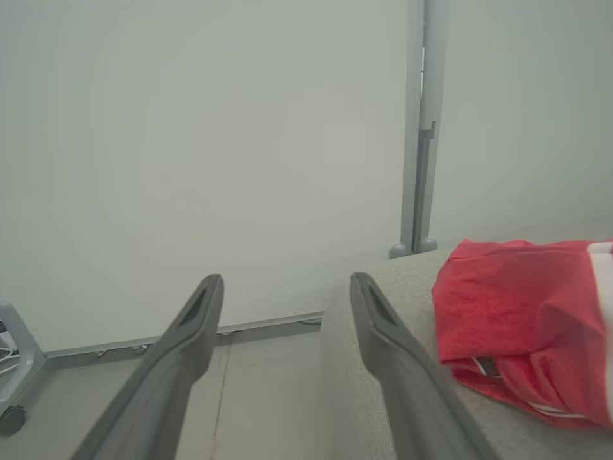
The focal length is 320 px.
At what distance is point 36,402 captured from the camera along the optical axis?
67.9cm

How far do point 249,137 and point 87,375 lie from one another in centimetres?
74.5

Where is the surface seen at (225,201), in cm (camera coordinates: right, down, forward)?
(-17.5, -6.1, 66.8)

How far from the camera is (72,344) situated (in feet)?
2.41

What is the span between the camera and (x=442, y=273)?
0.909 ft

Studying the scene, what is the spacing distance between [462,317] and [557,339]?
5.9 cm

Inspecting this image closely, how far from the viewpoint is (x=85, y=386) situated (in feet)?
2.36

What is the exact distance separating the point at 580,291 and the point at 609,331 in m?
0.02

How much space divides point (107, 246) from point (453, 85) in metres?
0.79

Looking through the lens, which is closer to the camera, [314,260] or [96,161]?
[96,161]

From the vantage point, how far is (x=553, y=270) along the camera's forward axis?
0.19 m

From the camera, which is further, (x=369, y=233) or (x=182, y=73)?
(x=369, y=233)

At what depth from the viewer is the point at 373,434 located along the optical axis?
26.6 cm

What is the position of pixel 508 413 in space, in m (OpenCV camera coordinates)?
(0.146, 0.132, 0.223)

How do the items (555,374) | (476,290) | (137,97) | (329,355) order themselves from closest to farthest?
(555,374), (476,290), (329,355), (137,97)

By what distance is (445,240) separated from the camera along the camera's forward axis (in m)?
0.79

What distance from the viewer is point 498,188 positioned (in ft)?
2.49

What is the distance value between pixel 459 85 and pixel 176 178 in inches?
23.41

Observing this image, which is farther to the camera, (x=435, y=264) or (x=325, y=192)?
(x=325, y=192)

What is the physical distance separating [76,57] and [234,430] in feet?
2.48

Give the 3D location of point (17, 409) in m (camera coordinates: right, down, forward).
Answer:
(-0.655, 0.406, 0.613)

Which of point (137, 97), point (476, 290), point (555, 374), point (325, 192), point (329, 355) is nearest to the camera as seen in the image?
point (555, 374)

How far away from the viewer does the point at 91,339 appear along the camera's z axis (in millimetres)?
739
